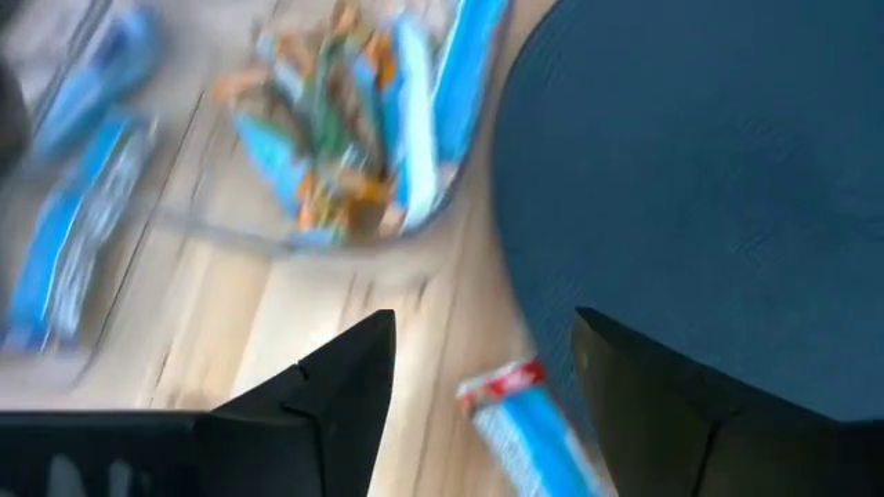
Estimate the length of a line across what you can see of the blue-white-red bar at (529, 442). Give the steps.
Real span ≈ 3.6 cm
Opposite edges: (497, 460), (567, 422)
Span in the image = √((567 - 497)² + (460 - 422)²) = 80 px
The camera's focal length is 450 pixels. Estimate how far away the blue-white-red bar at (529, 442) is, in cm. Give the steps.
Depth = focal length · real span / span in the image = 450 · 3.6 / 80 = 20.2 cm
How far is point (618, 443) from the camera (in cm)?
8.3
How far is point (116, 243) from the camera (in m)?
0.230
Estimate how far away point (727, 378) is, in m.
0.069
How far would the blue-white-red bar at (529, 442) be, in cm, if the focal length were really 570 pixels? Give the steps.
Depth = focal length · real span / span in the image = 570 · 3.6 / 80 = 25.6 cm
